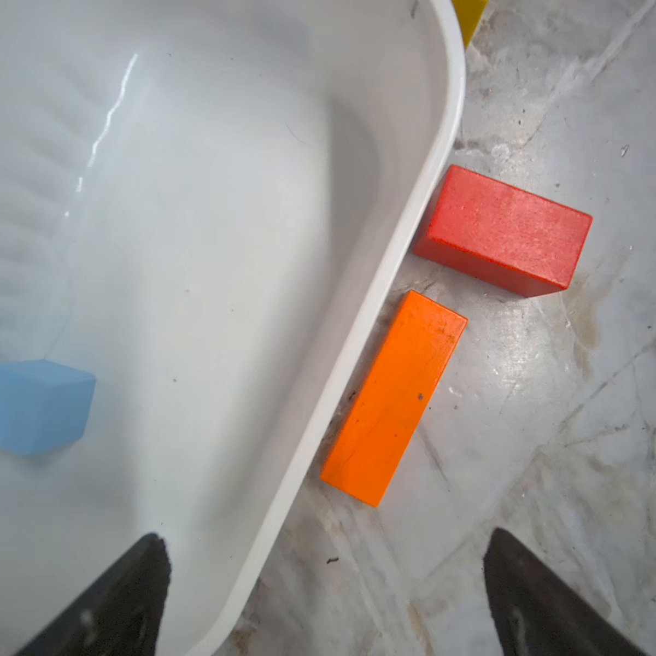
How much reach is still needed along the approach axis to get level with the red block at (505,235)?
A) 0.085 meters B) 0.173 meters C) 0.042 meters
A
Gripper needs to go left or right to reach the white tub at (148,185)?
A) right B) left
B
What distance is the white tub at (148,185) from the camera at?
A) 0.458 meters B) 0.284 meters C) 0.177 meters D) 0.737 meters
C
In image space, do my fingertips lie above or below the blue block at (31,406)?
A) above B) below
B
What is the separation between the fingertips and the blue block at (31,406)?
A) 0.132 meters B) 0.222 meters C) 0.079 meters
A
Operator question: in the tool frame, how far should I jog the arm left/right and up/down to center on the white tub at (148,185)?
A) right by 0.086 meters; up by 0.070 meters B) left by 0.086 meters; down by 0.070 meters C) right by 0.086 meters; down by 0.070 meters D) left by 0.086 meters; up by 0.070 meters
D
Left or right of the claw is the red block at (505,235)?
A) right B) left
A
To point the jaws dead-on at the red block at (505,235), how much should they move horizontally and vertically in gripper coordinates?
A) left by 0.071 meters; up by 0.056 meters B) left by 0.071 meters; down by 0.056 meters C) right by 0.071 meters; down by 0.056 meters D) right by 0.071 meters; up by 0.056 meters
D
